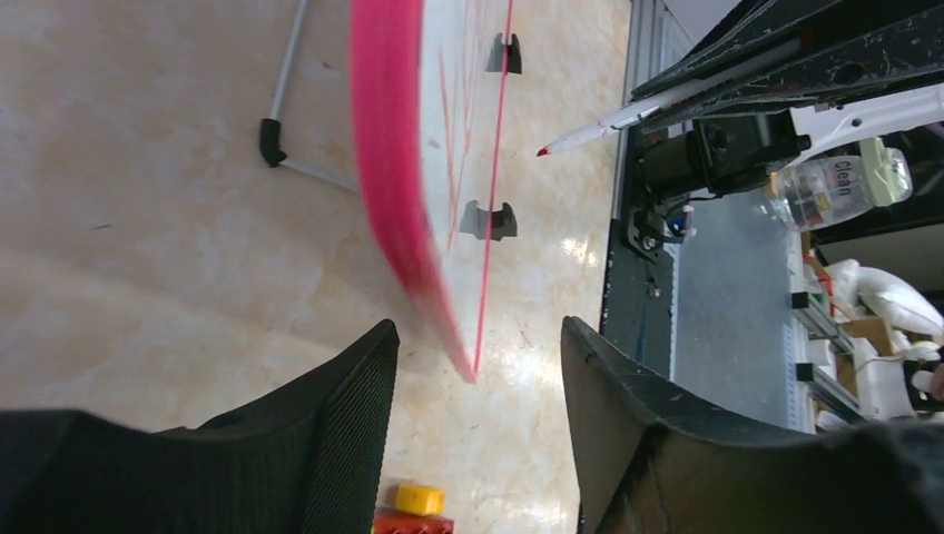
the white marker at pixel x=623, y=117 left/right from fingers (centimeters): 6.7 to the right
the white marker at pixel x=623, y=117 approach depth from fingertips (centimeters): 11.6
